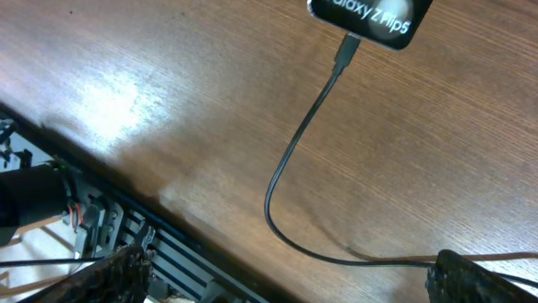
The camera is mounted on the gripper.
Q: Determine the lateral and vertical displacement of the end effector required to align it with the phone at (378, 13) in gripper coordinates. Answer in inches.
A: 1.9 inches to the right and 2.9 inches up
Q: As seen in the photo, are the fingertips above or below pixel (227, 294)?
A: above
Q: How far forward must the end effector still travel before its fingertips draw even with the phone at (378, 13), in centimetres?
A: ~11.4 centimetres
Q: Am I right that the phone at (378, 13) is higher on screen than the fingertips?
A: yes
